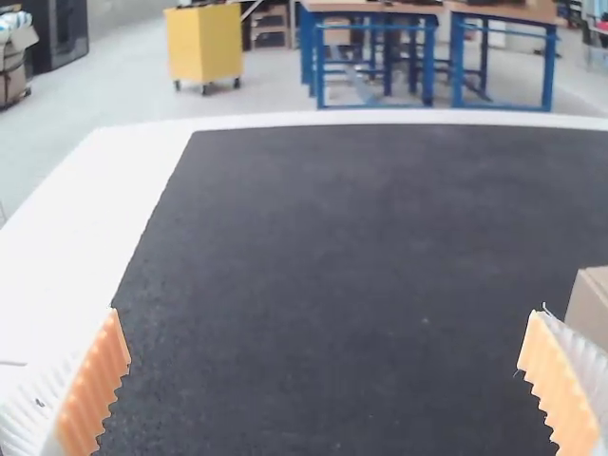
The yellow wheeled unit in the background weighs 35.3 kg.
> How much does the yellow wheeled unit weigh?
The yellow wheeled unit weighs 35.3 kg.
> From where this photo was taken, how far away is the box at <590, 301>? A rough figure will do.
32 centimetres
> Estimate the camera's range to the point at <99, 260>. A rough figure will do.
53 centimetres
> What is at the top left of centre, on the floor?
It is a yellow cabinet or cart on wheels.
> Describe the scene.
A black mat with a pale border lies in front of the gripper, whose two ridged orange and white fingers show at the lower corners. Part of a brown box is visible at the right edge. Behind the mat is a workshop-like room with a grey floor, a yellow wheeled unit and tables with blue frames.
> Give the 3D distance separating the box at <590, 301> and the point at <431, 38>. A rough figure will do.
324 centimetres
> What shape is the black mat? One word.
Rectangular
